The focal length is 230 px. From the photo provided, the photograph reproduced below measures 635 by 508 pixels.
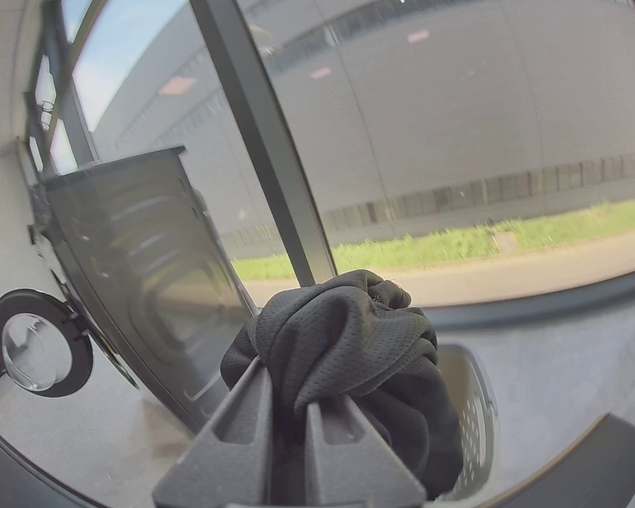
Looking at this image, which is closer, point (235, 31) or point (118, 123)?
point (235, 31)

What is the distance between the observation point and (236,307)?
0.668 metres

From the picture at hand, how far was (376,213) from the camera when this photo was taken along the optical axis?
71.2 centimetres

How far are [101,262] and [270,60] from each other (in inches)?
28.00

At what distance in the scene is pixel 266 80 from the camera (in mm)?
574

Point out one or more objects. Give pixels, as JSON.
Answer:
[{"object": "bunched cloth", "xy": [354, 345]}]

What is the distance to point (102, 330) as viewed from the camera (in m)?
0.321

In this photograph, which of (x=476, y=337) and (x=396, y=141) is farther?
(x=476, y=337)

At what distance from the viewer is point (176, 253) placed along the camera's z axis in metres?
0.499

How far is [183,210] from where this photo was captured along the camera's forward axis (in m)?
0.525

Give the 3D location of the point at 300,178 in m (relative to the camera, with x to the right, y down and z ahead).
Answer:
(-0.050, -0.242, 0.713)

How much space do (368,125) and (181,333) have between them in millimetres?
730

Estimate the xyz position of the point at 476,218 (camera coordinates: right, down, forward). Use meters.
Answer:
(0.471, -0.094, 0.614)

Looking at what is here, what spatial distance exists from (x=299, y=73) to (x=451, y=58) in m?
0.419

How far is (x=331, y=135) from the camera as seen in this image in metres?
0.629

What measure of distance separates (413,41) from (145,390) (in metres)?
1.095

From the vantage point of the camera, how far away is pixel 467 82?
436 mm
